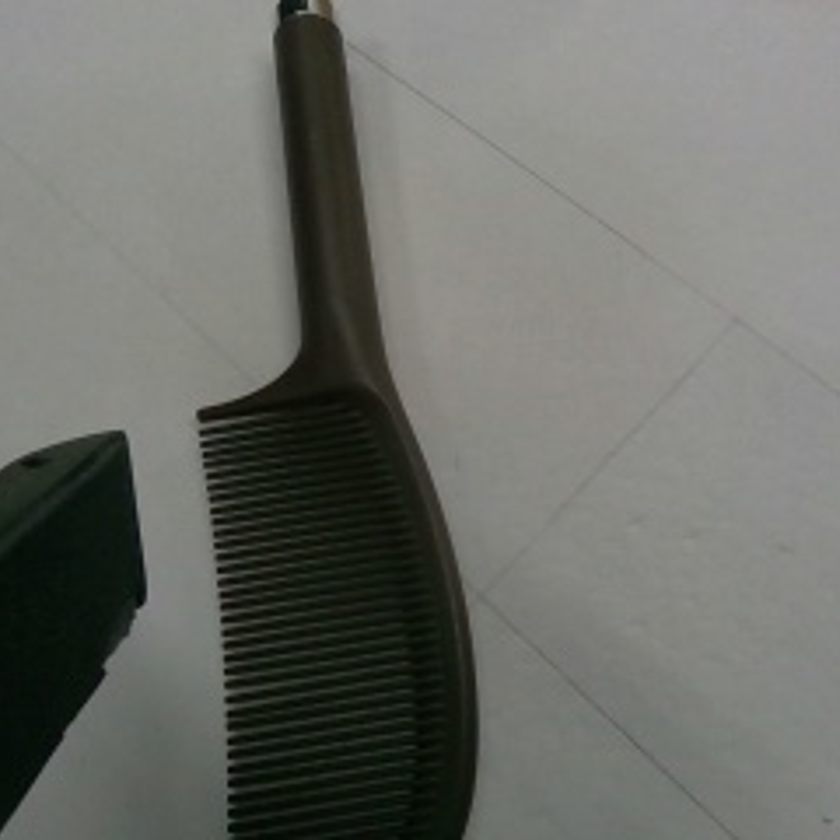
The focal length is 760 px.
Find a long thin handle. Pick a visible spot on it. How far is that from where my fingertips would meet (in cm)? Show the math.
Where the fingertips would meet: pixel (503, 463), depth ≈ 11.2 cm
Long thin handle: pixel (330, 208), depth ≈ 18.7 cm
Ahead = object depth - fingertip depth = 18.7 - 11.2 = 7.5 cm
Right of the fingertips ≈ -3.6 cm
Down from the fingertips ≈ -5.8 cm
Distance = √(ahead² + right² + down²) = √(7.5² + (-3.6)² + (-5.8)²) = 10.1 cm
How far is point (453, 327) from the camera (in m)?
0.19
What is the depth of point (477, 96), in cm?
21.7
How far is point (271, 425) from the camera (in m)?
0.18
